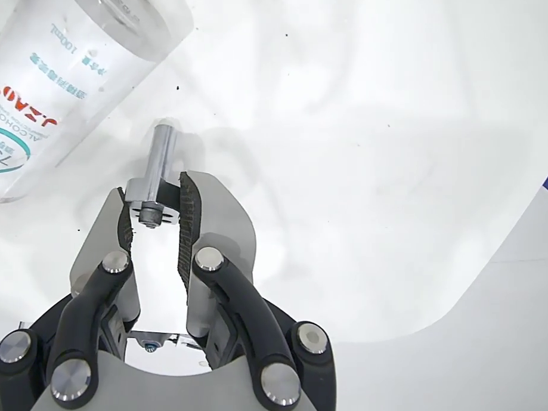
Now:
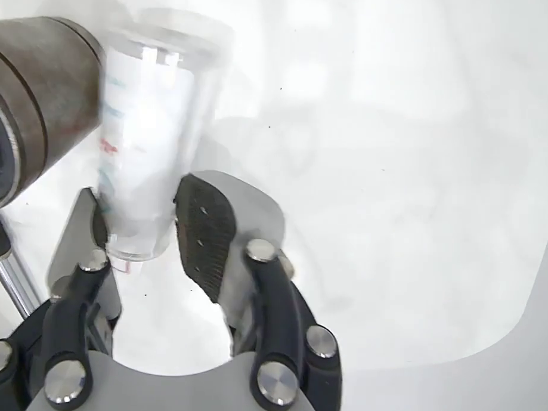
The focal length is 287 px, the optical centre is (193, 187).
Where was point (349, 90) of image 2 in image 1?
[389, 13]
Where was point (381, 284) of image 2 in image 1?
[339, 254]
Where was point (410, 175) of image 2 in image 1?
[413, 137]
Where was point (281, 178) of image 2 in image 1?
[277, 109]
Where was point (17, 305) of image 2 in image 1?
out of view
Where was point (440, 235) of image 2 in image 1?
[415, 212]
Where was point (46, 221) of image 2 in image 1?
out of view
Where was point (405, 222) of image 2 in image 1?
[388, 190]
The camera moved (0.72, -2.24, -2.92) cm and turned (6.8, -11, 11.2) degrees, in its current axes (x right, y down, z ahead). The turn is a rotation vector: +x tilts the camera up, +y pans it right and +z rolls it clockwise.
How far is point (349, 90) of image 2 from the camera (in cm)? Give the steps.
In image 1: (389, 13)
Lens distortion: too large to triangulate
Depth by eye ≈ 11.3 cm
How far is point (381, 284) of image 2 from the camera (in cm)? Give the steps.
In image 1: (339, 254)
Lens distortion: too large to triangulate
Depth by eye ≈ 16.6 cm
